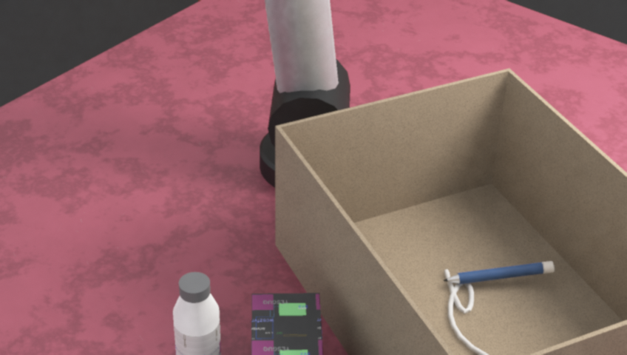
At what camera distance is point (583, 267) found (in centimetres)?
125.9

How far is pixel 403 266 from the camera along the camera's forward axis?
127.6 centimetres

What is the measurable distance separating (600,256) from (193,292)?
461 mm

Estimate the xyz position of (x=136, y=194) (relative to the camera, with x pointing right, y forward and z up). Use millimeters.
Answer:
(-219, 1375, -22)

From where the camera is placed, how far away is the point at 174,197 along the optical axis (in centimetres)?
137.2

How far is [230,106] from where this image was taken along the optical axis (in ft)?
5.03

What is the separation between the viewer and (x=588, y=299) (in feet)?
4.06

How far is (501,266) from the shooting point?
1.28m

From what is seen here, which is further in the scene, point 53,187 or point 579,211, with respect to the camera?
point 53,187

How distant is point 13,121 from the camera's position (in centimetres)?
149.5

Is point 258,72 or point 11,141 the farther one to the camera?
point 258,72

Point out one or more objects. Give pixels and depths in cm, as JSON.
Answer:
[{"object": "bottle", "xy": [196, 317], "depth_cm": 107.2}]

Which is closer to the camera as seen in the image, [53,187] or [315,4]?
[315,4]

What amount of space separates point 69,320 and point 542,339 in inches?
20.03

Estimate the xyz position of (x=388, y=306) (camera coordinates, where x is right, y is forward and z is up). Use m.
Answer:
(0.070, 1.035, -0.120)

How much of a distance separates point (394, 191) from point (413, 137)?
0.08 m

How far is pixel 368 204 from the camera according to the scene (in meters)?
1.33

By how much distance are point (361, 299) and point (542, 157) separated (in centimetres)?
32.0
